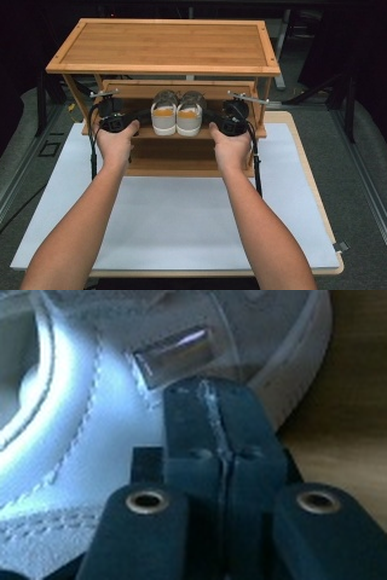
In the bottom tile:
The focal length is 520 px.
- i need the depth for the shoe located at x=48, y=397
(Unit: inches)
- Roughly 4.1 inches.
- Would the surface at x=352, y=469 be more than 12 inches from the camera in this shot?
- No.
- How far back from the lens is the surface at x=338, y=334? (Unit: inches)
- Roughly 6.1 inches.
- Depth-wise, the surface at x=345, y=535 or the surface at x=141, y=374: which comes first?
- The surface at x=345, y=535.
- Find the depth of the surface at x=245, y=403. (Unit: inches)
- Roughly 3.7 inches.
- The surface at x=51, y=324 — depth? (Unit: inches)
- Roughly 4.4 inches.
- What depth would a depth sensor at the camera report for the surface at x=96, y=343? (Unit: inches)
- Roughly 4.2 inches.
